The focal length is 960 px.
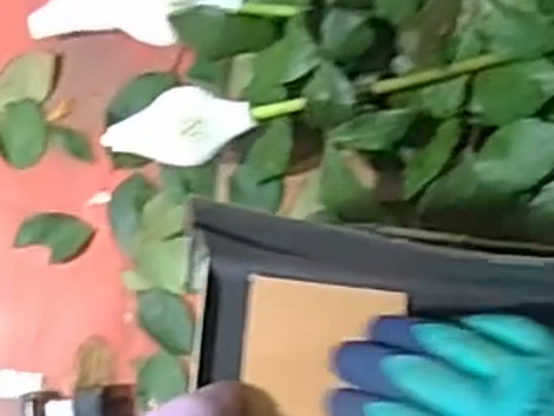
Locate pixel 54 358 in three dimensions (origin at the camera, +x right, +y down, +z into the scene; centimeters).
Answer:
(-12.1, 8.2, 51.3)

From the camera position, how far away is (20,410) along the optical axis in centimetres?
49.5

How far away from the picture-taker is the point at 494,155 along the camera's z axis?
45.0cm

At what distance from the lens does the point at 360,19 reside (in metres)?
0.444

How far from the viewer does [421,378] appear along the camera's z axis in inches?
16.64

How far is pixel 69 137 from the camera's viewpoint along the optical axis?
0.528 metres

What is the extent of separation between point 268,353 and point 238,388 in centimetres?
2.6

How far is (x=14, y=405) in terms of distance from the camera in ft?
1.654

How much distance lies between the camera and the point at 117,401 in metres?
0.502

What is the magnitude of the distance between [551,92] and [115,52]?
0.750 feet

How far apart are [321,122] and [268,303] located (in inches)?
4.00

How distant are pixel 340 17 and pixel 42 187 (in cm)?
19.1

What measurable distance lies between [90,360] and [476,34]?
0.254 metres

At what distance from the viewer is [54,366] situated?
0.512 m

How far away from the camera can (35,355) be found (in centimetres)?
51.4

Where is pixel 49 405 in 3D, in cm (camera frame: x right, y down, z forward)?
(-11.9, 10.3, 49.1)

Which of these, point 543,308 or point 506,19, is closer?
point 506,19

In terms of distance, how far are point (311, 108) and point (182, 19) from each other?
3.09 inches

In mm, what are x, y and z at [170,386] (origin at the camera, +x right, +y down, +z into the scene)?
(-58, 98, 518)
